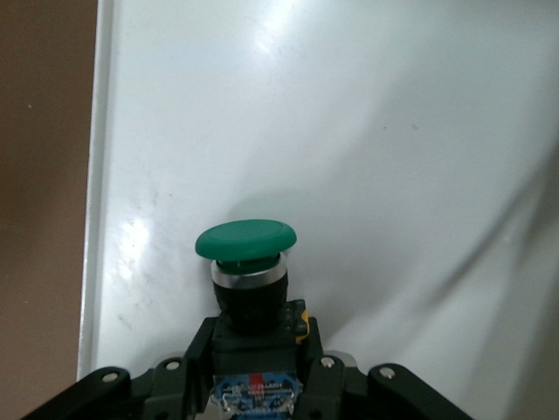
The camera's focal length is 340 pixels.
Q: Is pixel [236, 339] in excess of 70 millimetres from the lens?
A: yes
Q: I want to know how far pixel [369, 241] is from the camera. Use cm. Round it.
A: 17 centimetres
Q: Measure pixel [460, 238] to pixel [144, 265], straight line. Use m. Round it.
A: 0.16 metres
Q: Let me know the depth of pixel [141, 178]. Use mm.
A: 158 millimetres
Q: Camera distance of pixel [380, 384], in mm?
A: 103 millimetres
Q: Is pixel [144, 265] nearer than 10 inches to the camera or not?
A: yes
